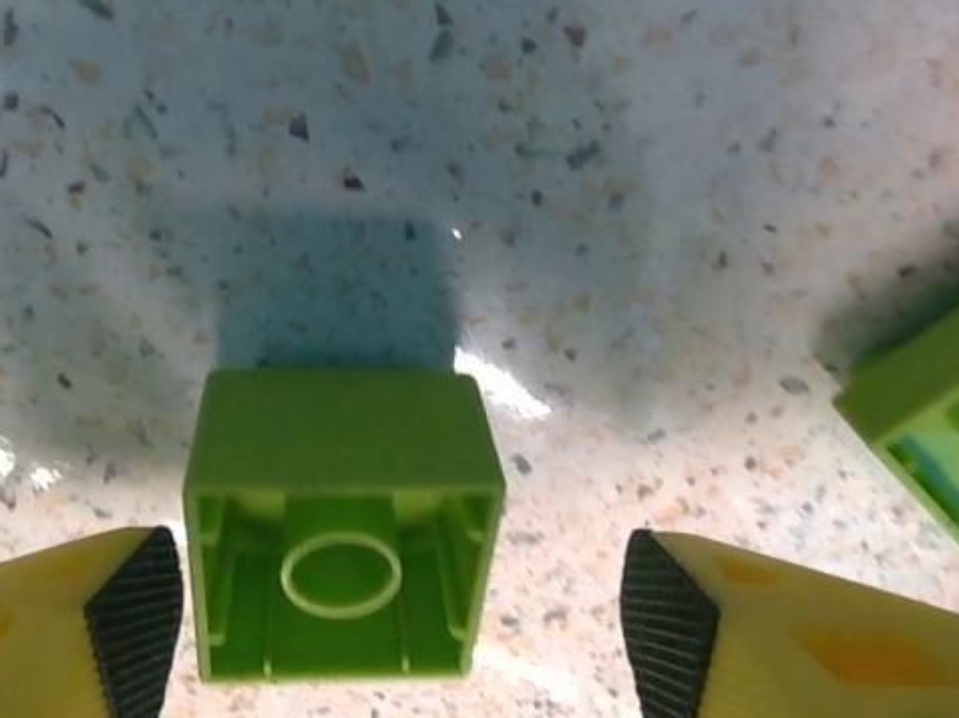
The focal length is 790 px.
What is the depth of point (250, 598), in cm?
9.1
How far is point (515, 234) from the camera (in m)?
0.091
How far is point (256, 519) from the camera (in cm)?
8.9
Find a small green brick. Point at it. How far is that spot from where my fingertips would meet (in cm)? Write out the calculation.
Where the fingertips would meet: at (400, 570), depth ~ 9.3 cm
Small green brick: at (342, 489), depth ~ 7.9 cm
Forward = object depth - fingertip depth = 7.9 - 9.3 = -1.4 cm
Right of the fingertips ~ -0.6 cm
Down from the fingertips ~ -1.3 cm
Straight-line distance = sqrt(forward**2 + right**2 + down**2) = sqrt((-1.4)**2 + (-0.6)**2 + (-1.3)**2) = 2.0 cm
